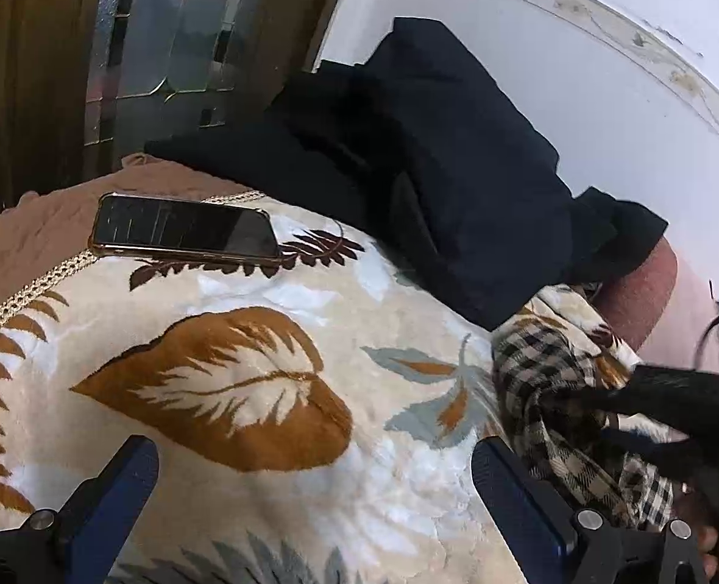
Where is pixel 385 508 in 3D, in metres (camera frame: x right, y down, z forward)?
(0.017, 0.120, 0.185)

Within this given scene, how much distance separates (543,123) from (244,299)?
2.575ft

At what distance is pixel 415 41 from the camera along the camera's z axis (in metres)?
0.377

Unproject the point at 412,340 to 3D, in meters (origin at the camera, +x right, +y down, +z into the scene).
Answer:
(0.044, 0.039, 0.303)

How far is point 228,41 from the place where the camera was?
26.47 inches

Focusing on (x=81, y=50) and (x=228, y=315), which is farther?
(x=81, y=50)

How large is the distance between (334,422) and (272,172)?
292 mm

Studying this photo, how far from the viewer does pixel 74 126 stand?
1.656 feet

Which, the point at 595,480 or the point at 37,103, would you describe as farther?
the point at 37,103

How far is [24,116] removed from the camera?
0.398 metres

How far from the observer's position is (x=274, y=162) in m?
0.401

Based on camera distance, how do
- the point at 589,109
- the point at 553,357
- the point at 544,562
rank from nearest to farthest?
the point at 544,562 → the point at 553,357 → the point at 589,109

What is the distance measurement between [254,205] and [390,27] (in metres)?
0.795

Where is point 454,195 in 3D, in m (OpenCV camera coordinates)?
(0.090, -0.091, 0.337)

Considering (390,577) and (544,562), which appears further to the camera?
(390,577)

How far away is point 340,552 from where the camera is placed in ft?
0.497

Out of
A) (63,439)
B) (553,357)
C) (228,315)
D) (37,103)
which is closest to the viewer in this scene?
(63,439)

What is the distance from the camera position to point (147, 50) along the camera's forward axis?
21.08 inches

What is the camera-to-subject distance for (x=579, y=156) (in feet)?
2.271

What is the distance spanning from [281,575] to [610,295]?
0.617m

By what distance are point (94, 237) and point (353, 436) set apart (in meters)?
0.237

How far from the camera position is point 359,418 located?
0.725 feet

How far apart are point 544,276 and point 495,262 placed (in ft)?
0.272
